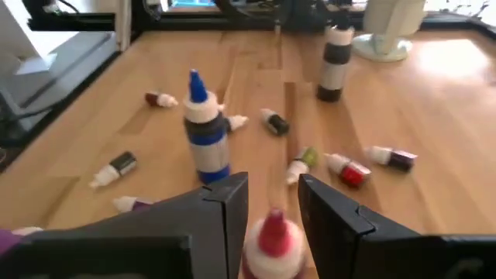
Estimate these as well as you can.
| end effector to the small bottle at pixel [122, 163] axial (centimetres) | 14 |
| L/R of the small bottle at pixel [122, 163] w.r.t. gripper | left |
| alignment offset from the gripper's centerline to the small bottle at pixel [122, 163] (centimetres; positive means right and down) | -15, 6 |
